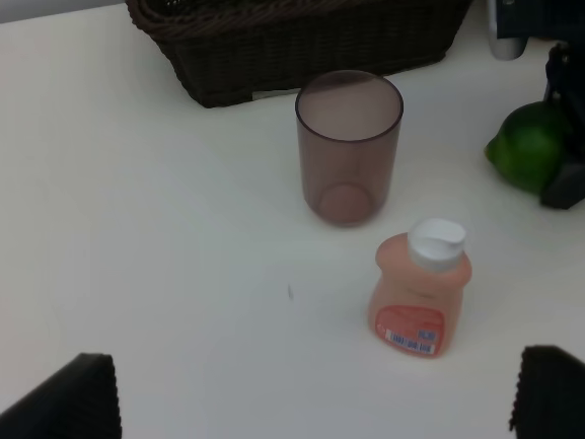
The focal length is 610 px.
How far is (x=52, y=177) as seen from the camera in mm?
503

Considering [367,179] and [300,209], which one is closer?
[367,179]

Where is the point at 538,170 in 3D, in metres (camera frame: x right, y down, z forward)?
(0.173, -0.034, 0.432)

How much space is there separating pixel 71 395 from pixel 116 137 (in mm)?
456

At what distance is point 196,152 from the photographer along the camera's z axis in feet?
1.693

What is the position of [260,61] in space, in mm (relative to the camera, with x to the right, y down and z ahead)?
(-26, -129, 503)

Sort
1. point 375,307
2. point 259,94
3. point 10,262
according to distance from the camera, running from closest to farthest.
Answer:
point 375,307 → point 10,262 → point 259,94

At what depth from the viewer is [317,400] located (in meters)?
0.378

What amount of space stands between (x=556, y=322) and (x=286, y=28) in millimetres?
288

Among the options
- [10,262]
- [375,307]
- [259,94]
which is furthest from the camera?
[259,94]

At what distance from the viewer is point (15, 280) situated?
44.2 centimetres

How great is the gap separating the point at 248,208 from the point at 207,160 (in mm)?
64

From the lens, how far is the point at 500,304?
1.363 feet

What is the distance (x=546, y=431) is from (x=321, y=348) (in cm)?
29.6

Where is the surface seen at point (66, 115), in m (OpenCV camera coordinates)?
(-0.200, -0.092, 0.550)

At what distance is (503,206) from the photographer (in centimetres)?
46.8

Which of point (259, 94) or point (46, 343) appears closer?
point (46, 343)

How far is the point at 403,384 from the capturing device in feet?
1.255

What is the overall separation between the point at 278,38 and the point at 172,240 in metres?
0.178

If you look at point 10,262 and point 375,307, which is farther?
point 10,262

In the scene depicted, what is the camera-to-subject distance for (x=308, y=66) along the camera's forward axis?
20.56 inches

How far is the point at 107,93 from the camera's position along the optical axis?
0.567 metres

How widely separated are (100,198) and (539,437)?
42.8 cm
